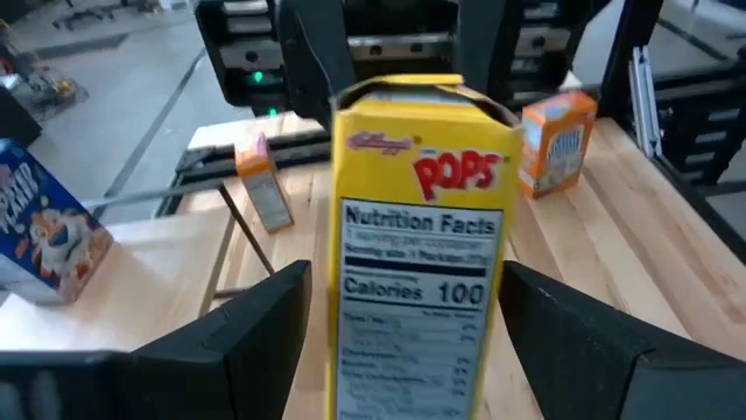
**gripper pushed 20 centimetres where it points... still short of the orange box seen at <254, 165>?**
Yes

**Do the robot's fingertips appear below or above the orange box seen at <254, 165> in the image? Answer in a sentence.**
In the image, the robot's fingertips are below the orange box seen at <254, 165>.

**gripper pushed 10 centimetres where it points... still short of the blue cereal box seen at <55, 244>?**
Yes

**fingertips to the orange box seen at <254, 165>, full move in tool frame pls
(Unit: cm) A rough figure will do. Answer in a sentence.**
Using the gripper's own axes, the move from the fingertips to the orange box seen at <254, 165> is 16 centimetres left, 5 centimetres down and 37 centimetres forward.

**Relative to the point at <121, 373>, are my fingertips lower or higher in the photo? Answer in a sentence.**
In the photo, the fingertips appear higher than the point at <121, 373>.

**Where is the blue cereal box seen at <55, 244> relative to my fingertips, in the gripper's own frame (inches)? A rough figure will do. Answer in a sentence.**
The TCP reaches the blue cereal box seen at <55, 244> after a tool-frame translation of 11 inches left, 3 inches down and 7 inches forward.

